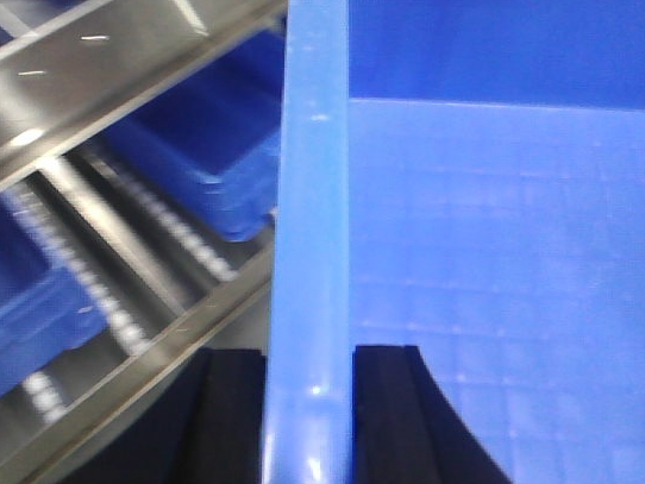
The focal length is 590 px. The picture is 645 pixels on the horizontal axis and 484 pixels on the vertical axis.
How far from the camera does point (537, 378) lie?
0.272m

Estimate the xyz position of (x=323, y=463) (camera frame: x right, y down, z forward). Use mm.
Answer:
(0, 34, 92)

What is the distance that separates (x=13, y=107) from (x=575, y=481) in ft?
1.355

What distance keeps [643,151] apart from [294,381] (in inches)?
11.54

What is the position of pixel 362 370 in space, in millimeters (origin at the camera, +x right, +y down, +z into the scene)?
(7, 23, 107)

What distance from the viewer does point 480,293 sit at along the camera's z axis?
0.282 meters

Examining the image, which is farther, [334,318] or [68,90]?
[68,90]

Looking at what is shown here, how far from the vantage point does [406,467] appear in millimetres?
83

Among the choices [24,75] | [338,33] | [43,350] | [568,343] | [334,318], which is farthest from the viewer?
[43,350]

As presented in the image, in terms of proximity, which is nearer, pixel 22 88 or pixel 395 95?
pixel 395 95

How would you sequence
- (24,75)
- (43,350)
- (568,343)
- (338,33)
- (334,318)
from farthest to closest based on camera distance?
1. (43,350)
2. (24,75)
3. (568,343)
4. (338,33)
5. (334,318)

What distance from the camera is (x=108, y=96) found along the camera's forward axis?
1.533 feet

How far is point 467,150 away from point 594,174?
68 millimetres

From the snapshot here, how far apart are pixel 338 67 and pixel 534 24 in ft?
0.649

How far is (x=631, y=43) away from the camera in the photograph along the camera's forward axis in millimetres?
298

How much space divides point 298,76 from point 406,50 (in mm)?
207

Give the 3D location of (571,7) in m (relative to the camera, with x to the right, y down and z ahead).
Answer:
(0.118, -0.111, 0.281)

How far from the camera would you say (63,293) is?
761mm

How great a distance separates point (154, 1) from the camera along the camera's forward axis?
1.457 feet

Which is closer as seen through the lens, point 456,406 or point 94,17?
point 456,406

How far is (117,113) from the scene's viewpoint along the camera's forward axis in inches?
18.99

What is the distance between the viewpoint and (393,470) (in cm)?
8.3

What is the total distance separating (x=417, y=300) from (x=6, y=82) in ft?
1.055
